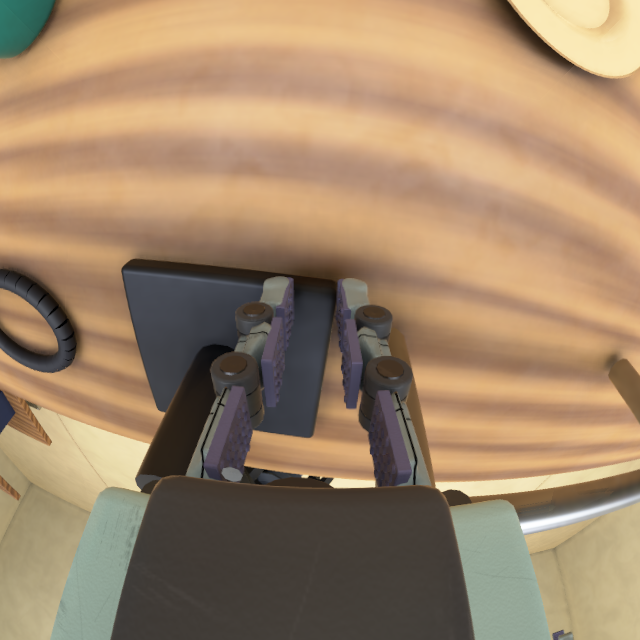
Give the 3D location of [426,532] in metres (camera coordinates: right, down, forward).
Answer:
(0.010, 0.020, 0.024)

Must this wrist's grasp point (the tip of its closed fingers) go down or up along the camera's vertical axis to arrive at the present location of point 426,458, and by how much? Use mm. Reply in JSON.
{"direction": "down", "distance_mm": 50}

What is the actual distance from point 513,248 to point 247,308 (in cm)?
13.7

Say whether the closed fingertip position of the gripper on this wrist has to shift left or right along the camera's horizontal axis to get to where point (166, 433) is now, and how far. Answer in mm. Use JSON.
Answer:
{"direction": "left", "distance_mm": 64}

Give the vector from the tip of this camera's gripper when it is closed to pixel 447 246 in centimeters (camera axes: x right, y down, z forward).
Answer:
(6.6, -3.7, 1.1)

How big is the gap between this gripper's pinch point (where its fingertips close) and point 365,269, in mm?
42

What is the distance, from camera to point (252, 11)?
3.69 inches

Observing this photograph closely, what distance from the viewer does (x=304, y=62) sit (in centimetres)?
10.8

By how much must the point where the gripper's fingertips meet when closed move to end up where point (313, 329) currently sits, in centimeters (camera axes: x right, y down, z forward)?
(-0.1, 0.5, 2.6)

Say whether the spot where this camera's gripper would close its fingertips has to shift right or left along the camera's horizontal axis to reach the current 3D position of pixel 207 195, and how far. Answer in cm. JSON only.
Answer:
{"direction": "left", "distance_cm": 5.2}

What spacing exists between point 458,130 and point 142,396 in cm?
27.7

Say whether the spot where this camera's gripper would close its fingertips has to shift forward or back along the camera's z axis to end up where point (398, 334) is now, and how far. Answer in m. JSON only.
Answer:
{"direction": "forward", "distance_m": 0.025}

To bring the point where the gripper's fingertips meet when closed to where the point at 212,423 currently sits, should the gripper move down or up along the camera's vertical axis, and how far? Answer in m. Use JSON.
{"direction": "down", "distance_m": 0.027}

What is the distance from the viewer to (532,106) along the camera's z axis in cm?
10.6

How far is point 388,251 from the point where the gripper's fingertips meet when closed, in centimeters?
5.2

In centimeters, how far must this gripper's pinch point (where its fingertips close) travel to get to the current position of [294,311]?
2.3

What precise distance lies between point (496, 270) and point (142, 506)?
0.178 m

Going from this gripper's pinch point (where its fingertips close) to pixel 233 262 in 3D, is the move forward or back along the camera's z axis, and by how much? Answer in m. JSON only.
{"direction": "forward", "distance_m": 0.024}

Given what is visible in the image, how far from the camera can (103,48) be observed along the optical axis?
97 millimetres

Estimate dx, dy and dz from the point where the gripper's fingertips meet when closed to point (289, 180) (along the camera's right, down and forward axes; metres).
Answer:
(-0.012, -0.064, -0.001)
